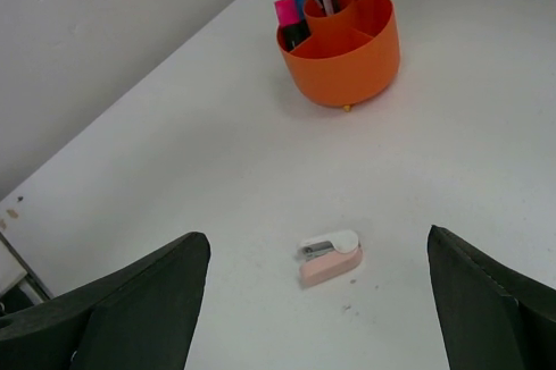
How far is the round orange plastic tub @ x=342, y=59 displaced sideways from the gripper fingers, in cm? 1.8 cm to the right
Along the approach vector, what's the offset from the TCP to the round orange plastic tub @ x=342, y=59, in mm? approx. 349 mm
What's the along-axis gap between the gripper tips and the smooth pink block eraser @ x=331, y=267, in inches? approx. 5.3 in
